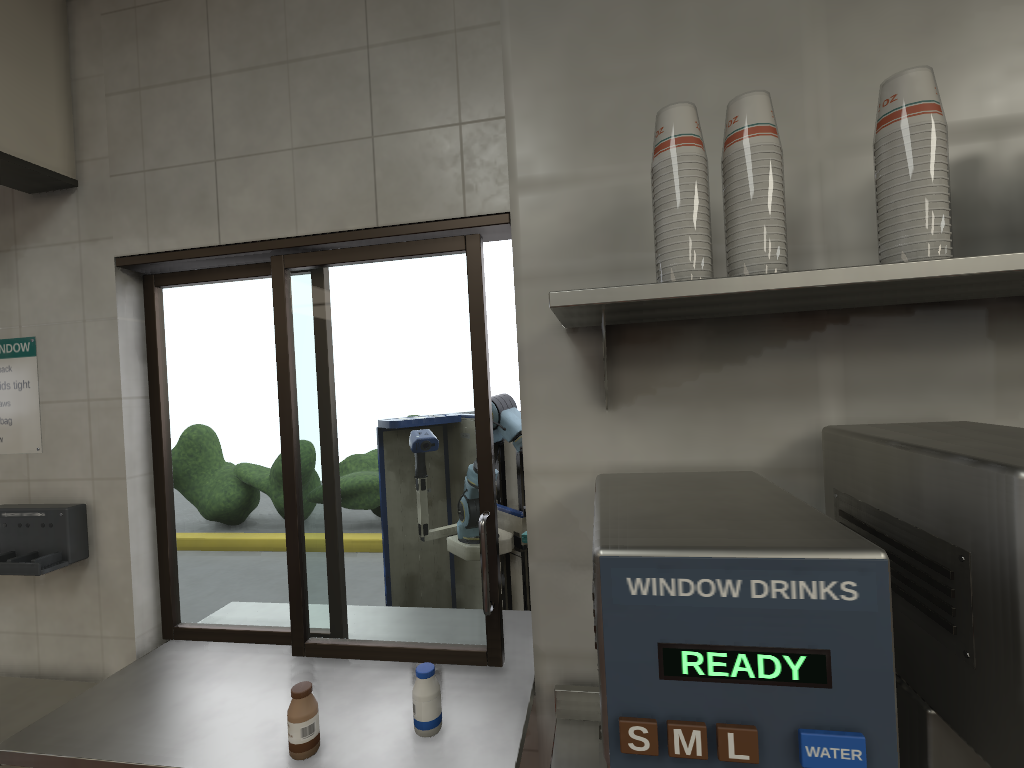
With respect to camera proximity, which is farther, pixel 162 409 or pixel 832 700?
pixel 162 409

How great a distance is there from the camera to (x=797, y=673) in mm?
504

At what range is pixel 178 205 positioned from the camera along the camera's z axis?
3.879 feet

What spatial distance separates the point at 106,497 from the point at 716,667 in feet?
4.669

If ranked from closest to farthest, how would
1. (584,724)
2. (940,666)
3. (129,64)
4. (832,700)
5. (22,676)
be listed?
(832,700), (940,666), (584,724), (129,64), (22,676)

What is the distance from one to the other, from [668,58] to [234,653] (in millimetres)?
1677

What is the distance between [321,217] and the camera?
3.665 feet

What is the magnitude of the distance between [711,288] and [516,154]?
0.564 m

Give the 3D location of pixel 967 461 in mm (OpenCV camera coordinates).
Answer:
(503, 86, 541)

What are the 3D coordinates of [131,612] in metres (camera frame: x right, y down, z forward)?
(-0.947, 0.569, 1.221)

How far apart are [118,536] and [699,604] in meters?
1.383

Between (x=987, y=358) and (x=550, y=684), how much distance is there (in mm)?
1047

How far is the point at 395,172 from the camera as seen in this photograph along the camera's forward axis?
1084 mm

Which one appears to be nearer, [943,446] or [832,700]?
[832,700]

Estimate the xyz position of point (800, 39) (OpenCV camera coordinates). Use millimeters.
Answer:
(551, -658, 937)

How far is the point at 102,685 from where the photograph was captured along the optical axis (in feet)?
3.652

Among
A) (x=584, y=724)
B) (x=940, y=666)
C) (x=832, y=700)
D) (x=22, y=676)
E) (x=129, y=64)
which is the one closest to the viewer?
(x=832, y=700)

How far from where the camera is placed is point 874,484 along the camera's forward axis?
726 mm

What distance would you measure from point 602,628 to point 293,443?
889 millimetres

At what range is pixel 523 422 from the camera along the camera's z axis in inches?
40.99

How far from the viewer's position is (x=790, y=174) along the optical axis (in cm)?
94.3

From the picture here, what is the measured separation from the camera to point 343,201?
110.7 cm

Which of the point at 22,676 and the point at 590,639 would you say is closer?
the point at 590,639
